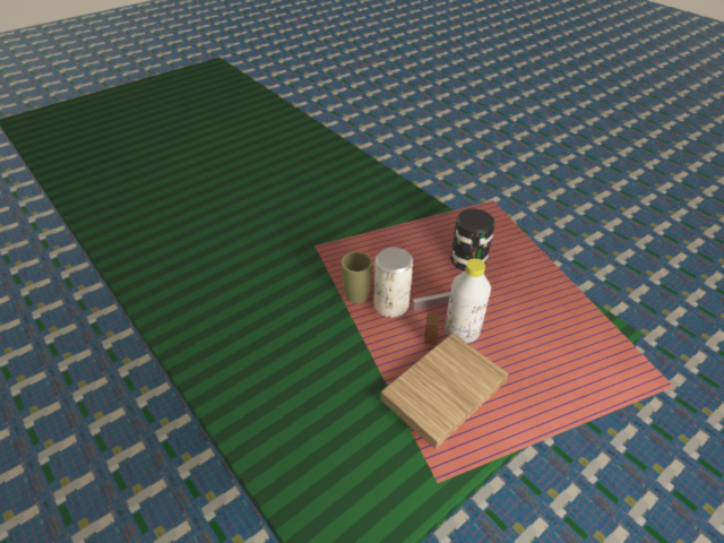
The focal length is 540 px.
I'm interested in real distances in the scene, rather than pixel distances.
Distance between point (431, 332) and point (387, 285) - 111 millimetres
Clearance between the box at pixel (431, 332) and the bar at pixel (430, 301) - 57 millimetres
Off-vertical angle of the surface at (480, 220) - 90°
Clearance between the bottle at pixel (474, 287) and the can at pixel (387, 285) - 74 millimetres
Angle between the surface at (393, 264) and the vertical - 88°
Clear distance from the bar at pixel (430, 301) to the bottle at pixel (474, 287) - 33 millimetres
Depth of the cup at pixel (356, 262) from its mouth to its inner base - 82 millimetres
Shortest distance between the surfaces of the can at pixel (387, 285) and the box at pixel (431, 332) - 56 millimetres
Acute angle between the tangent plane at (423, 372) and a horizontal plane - 0°
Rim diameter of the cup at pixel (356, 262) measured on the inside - 49 millimetres
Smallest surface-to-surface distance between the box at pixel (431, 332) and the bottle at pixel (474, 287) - 20 millimetres
